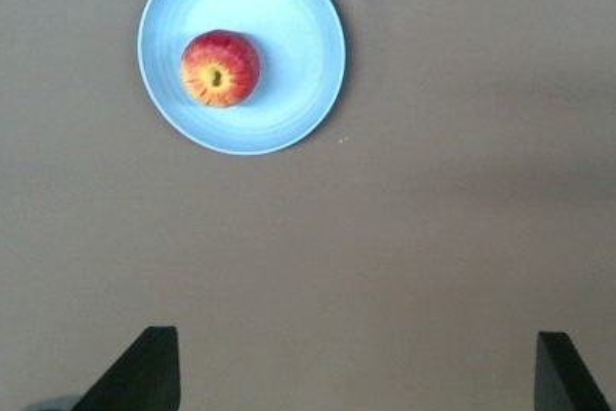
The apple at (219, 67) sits 538mm from the camera.
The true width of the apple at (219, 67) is 68mm.
